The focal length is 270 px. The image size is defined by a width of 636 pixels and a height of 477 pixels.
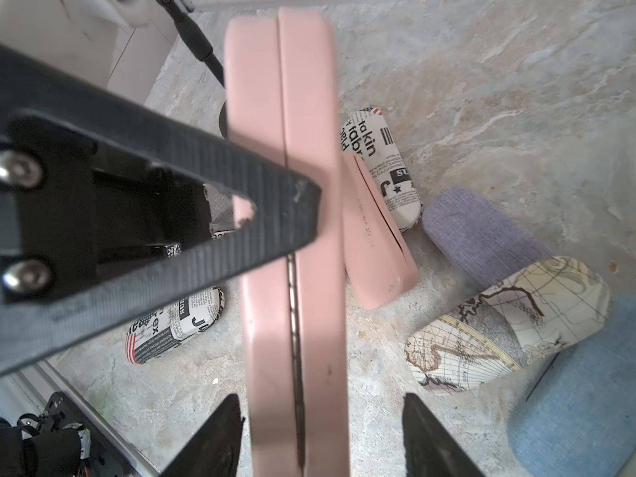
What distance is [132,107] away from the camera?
6.3 cm

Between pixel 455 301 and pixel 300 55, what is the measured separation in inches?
10.82

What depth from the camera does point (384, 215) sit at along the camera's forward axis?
279mm

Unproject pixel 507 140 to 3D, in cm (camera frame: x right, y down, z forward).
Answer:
(21.7, -10.3, 31.2)

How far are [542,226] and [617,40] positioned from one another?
0.708 feet

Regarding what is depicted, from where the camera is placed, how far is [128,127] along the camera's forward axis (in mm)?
63

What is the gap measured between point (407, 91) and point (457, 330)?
0.300 meters

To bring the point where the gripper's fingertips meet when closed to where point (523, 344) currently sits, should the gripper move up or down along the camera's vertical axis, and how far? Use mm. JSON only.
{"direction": "down", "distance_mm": 22}

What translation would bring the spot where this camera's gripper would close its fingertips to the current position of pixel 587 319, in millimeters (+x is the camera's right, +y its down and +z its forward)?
(192, -1, 96)

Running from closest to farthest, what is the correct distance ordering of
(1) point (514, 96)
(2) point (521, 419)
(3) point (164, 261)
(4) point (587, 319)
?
1. (3) point (164, 261)
2. (4) point (587, 319)
3. (2) point (521, 419)
4. (1) point (514, 96)

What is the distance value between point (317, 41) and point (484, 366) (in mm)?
249

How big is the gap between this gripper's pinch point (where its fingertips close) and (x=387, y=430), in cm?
22.6

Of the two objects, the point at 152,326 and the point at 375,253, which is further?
the point at 152,326

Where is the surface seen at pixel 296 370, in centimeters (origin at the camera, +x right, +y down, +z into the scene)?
(-0.6, 3.6, 7.6)

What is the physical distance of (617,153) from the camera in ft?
0.894

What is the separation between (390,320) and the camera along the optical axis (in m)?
0.294

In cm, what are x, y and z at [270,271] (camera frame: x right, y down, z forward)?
(-1.4, 0.9, 7.6)

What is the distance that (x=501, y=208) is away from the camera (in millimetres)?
292

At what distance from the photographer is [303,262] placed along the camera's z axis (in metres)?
0.077

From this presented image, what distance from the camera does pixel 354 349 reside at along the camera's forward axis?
0.979ft

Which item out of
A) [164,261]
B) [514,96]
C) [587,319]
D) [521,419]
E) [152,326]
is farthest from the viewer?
[152,326]

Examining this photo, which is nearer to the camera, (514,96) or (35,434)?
(514,96)

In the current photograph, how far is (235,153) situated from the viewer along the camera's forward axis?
6.7 cm

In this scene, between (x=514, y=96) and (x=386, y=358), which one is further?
(x=514, y=96)

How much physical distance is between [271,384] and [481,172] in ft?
1.079

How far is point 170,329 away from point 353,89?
1.334ft

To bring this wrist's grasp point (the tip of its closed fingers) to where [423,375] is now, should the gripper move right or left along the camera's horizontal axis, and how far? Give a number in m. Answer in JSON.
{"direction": "right", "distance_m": 0.099}
